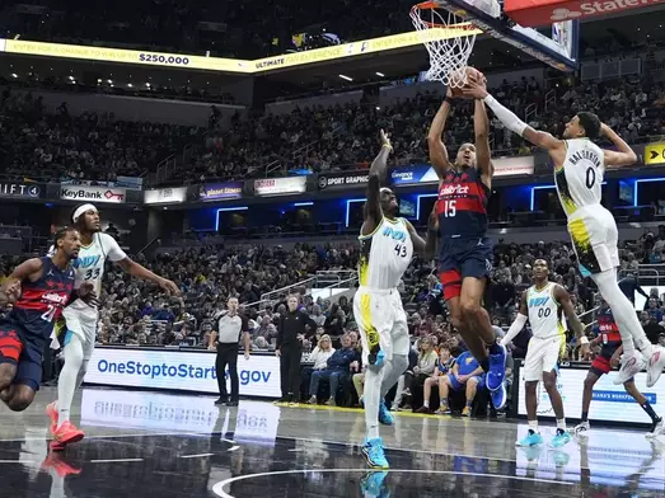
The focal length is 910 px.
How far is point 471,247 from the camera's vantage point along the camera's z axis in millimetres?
8492

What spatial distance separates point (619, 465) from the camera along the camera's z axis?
30.1 feet

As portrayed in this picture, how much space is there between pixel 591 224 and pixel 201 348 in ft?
48.7

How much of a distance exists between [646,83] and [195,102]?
896 inches

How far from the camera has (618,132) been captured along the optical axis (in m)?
30.2

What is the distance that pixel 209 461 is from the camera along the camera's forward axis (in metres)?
8.10

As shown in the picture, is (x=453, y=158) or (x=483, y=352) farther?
(x=453, y=158)

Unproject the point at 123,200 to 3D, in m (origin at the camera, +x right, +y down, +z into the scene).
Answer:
(-9.56, -2.24, 41.83)

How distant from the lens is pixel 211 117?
46.2 meters

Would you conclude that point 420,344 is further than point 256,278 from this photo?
No

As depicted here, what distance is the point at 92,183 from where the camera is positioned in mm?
41623

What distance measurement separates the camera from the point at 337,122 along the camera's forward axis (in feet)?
135

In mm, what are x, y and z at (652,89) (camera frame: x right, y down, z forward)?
(11348, -5652, 32543)

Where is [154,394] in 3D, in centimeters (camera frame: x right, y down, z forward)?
(-399, 327, 2049)

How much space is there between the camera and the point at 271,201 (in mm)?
40190

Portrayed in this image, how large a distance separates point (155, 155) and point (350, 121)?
1031 cm

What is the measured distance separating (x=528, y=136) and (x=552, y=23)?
144 inches

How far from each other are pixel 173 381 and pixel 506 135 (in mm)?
16223

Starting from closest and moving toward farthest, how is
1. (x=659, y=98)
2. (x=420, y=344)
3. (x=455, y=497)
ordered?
(x=455, y=497) < (x=420, y=344) < (x=659, y=98)

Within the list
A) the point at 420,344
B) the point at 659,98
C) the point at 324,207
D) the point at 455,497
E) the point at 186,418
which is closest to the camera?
the point at 455,497

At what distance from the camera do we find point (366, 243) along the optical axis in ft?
28.1

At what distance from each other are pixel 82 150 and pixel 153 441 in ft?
120

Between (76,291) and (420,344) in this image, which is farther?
(420,344)
